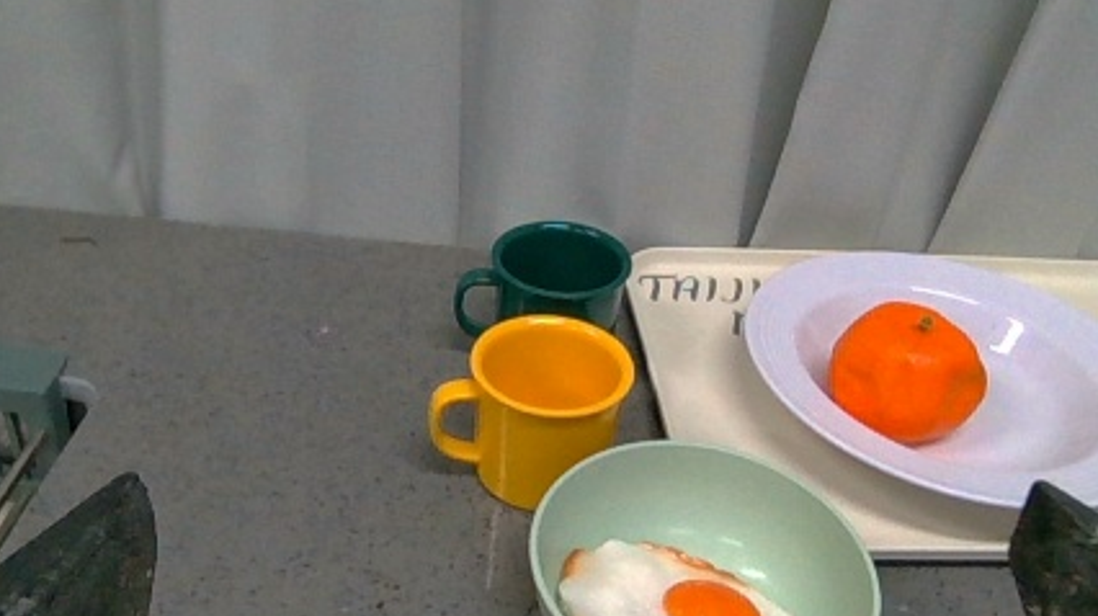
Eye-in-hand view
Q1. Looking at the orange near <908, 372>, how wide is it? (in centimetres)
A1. 7.6

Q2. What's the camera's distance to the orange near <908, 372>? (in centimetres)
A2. 52.2

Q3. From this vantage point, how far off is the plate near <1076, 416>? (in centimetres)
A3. 57.5

